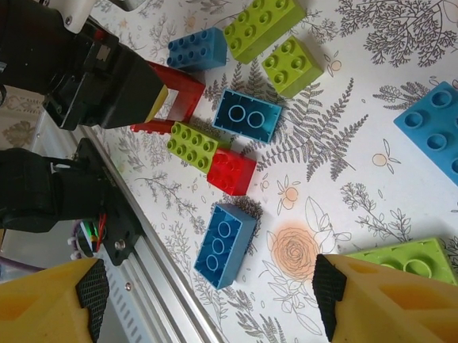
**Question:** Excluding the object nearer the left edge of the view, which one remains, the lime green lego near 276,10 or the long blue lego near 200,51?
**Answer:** The lime green lego.

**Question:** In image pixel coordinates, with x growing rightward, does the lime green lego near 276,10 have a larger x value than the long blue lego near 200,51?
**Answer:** Yes.

